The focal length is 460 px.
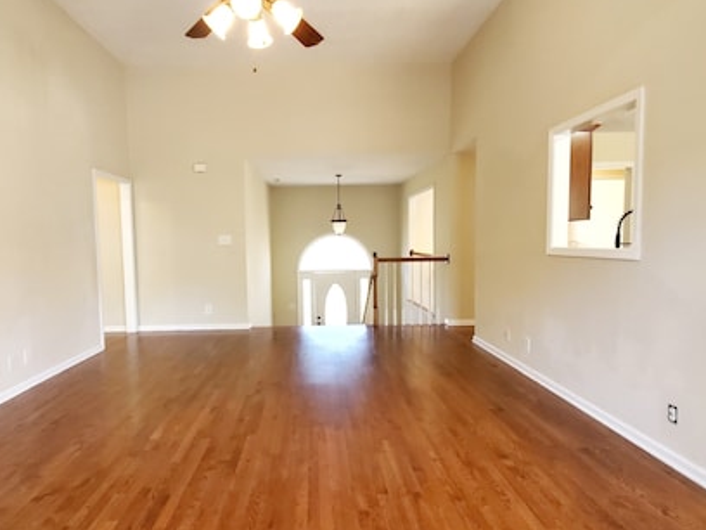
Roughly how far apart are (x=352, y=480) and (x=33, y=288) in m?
3.30

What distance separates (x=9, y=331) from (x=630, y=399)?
4486 mm

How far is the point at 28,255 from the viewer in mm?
3788

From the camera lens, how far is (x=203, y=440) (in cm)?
279

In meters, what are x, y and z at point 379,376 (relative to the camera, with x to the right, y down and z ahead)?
(0.23, 1.01, 4.17)

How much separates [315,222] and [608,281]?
805 centimetres

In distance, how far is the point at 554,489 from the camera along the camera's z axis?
91.6 inches

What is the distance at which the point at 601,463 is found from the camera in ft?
8.56

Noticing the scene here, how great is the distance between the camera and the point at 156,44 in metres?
5.31

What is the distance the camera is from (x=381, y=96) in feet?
20.7

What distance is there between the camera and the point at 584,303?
11.1 feet

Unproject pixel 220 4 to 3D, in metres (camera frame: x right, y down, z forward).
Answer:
(-0.84, -1.64, 2.91)

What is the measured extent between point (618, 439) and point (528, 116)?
8.90ft

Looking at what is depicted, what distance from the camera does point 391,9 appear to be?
15.7 feet

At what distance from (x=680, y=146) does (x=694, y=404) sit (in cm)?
131

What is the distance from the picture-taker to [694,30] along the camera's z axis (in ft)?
8.01

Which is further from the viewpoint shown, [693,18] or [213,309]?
[213,309]

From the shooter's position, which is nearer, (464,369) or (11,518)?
(11,518)

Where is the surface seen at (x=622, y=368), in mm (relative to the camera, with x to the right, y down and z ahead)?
(1650, 641, 2985)

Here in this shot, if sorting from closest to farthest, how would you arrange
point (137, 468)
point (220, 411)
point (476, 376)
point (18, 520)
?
point (18, 520) → point (137, 468) → point (220, 411) → point (476, 376)

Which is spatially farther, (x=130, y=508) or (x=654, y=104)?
(x=654, y=104)

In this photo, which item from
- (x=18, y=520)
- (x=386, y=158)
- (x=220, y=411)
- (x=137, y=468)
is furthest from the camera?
(x=386, y=158)

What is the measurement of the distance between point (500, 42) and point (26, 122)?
4479 millimetres
